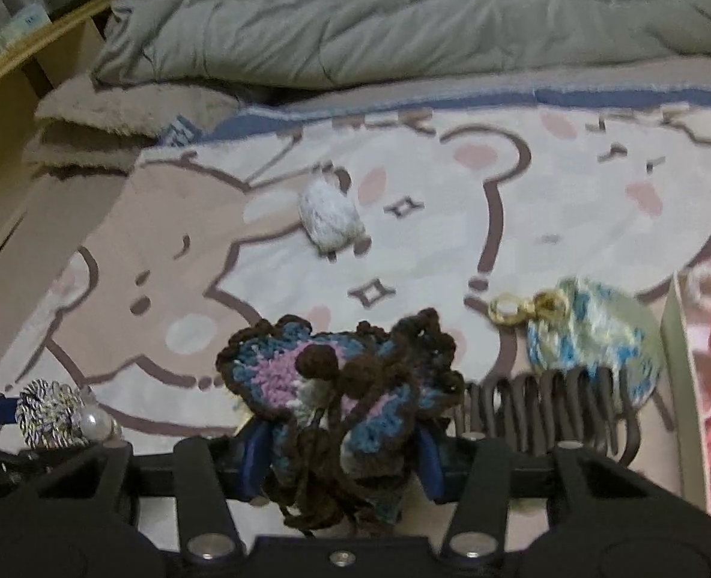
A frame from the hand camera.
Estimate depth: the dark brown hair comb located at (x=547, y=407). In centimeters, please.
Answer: 19.8 centimeters.
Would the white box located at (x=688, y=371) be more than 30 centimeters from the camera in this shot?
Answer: No.
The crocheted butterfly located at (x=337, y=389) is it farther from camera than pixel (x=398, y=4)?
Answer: No.
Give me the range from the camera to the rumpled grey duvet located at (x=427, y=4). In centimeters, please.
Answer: 58.8 centimeters.
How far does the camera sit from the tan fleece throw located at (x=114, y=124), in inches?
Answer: 25.2 inches.
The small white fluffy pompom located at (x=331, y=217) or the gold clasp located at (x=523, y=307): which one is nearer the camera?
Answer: The gold clasp.
